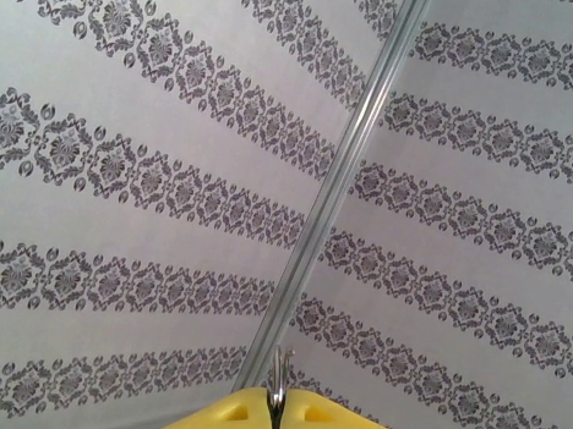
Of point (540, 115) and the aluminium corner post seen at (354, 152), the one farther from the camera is the aluminium corner post seen at (354, 152).
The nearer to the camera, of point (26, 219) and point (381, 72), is point (26, 219).
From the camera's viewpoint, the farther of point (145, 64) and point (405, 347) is point (405, 347).
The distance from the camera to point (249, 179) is 71.6cm.
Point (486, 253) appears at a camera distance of 76.4cm.
